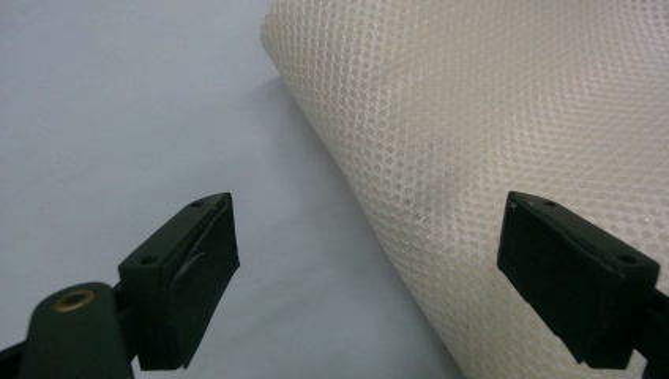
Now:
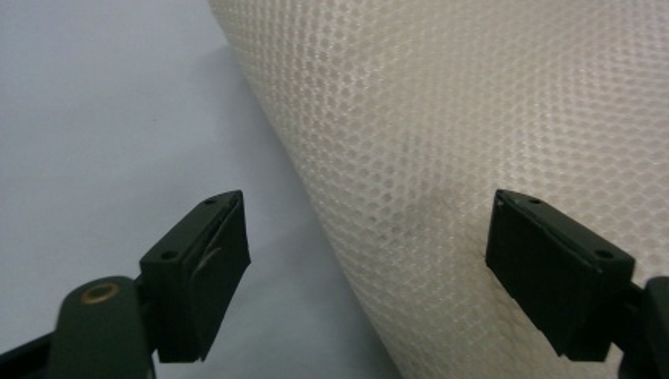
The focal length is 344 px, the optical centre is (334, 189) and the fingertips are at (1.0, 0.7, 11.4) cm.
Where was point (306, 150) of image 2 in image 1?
[349, 149]
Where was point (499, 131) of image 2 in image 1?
[505, 134]
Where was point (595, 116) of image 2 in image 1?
[596, 119]
